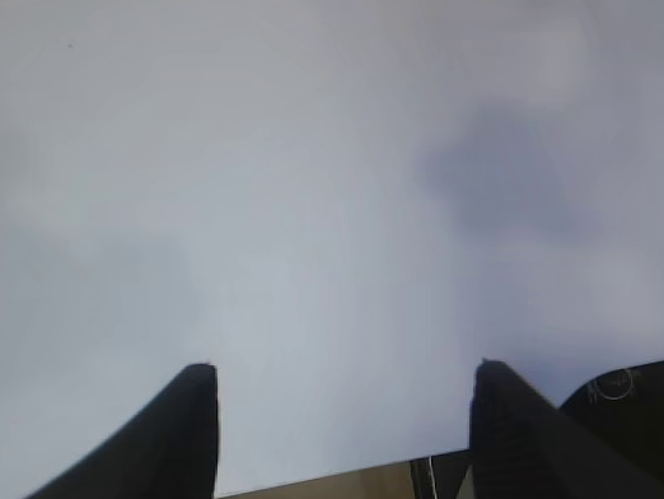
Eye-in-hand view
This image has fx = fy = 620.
distance from camera to the point at (x=302, y=243)? Reply in plain English.
Estimated at 346 mm.
Camera distance of the point at (x=485, y=256)? Reply in plain English.
It's 338 mm away.
Does the point at (x=491, y=308) fall at a range of less than 800 mm from the camera?
yes
Depth of the point at (x=66, y=222) from the viewer? Reply in plain English.
It's about 358 mm away.
Give me the depth of the point at (x=657, y=262). Reply in plain English.
Estimated at 331 mm.
